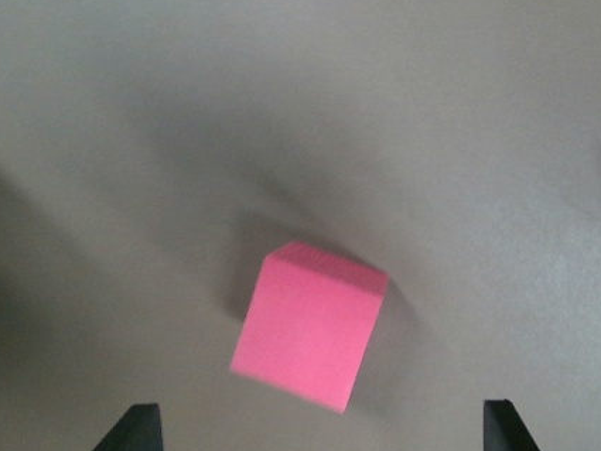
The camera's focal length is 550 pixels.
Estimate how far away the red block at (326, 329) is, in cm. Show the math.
Physical size ≈ 5.9 cm
Opposite edges: (251, 302), (368, 344)
Apparent size = √((368 - 251)² + (344 - 302)²) = 124 px
Distance from the camera = focal length · physical size / apparent size = 550 · 5.9 / 124 = 26.2 cm
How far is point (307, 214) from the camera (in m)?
0.313
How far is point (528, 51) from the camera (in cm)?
29.9
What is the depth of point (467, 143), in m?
0.304
